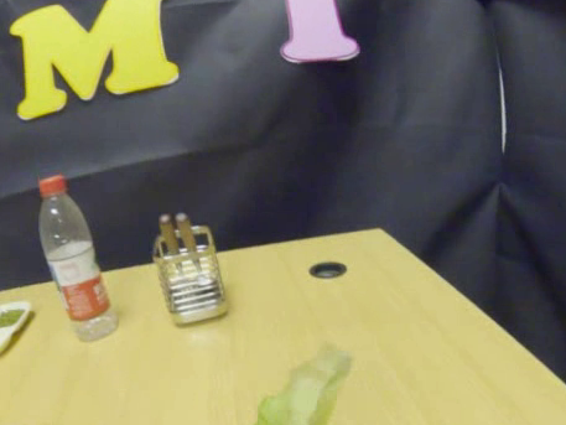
nearest pick (the bottle at (74, 263), pixel (269, 212)) ... The bottle at (74, 263).
line length the bottle at (74, 263) to pixel (107, 62) ... 54.5 centimeters.
camera-to-pixel (445, 36) distance ... 76.8 centimeters.
pixel (144, 234) camera distance ... 80.5 centimeters.
point-to-point distance pixel (269, 212)–pixel (144, 234) ... 27.0 centimeters.
